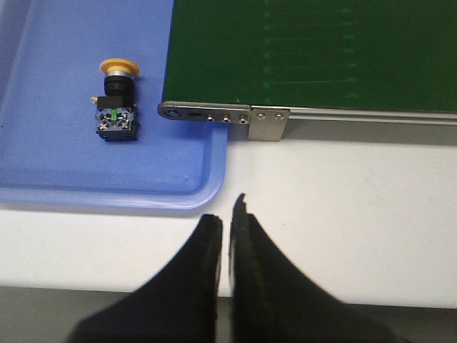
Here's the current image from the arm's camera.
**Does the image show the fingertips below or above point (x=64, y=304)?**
above

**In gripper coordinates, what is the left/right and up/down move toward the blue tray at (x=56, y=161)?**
left by 16.5 cm, down by 5.3 cm

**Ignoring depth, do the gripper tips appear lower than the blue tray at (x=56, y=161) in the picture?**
yes

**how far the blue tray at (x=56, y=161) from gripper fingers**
28.6 cm

